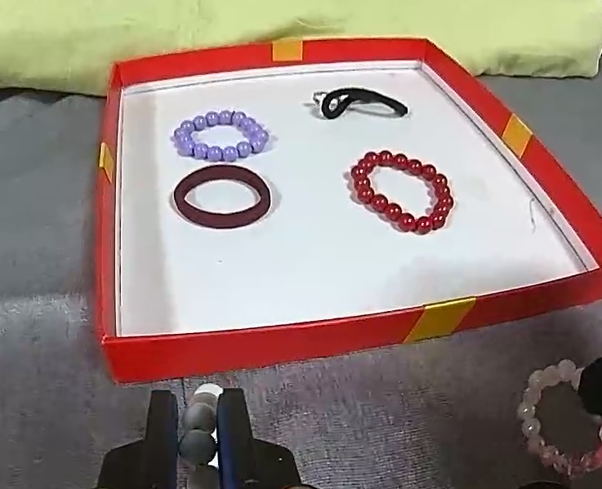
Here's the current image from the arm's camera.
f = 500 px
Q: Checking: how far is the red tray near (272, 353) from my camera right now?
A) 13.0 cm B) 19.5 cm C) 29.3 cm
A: B
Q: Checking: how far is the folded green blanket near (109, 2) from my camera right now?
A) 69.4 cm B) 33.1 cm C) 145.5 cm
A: B
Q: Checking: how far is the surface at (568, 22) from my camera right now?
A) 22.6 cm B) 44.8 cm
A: B
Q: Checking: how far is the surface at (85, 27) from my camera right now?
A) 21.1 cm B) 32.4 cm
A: B
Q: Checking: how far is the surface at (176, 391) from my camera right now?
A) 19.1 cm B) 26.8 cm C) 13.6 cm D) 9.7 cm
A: A
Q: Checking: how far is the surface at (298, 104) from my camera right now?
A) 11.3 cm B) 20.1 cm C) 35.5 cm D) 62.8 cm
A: C
